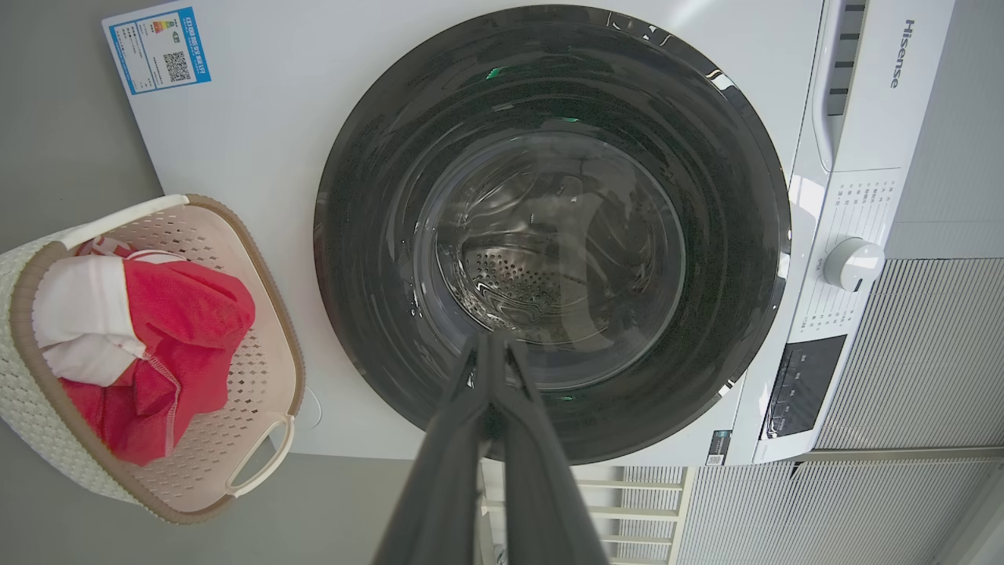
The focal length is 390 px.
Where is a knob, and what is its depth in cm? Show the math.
Pixel: (853, 263)
Endpoints: (843, 289), (863, 239)
Size in the image = √((863 − 843)² + (289 − 239)²) = 54 px
Physical size ≈ 5.1 cm
Depth = focal length × physical size ÷ size in the image = 390 × 5.1 ÷ 54 = 36.8 cm
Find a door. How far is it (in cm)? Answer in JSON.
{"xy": [549, 235], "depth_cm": 41.2}
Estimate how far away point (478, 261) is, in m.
0.433
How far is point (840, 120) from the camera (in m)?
0.327
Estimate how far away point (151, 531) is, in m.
0.396
